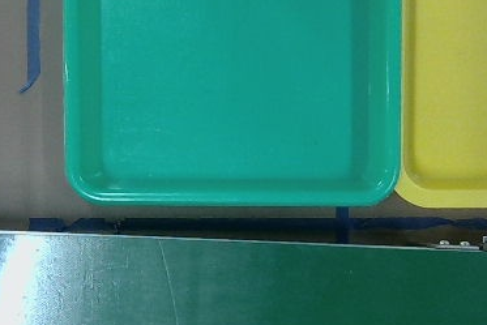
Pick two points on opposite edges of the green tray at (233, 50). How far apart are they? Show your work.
Actual size ≈ 24.8 cm
Opposite edges: (65, 65), (400, 65)
Size in pixels = 400 - 65 = 335 px
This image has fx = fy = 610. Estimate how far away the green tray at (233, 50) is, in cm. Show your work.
Depth = focal length × actual size / size in pixels = 610 × 24.8 / 335 = 45.2 cm
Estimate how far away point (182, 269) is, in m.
0.417
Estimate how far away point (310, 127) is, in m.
0.479
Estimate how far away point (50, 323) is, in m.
0.416
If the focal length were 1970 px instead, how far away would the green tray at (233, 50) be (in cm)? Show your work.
Depth = focal length × actual size / size in pixels = 1970 × 24.8 / 335 = 145.8 cm
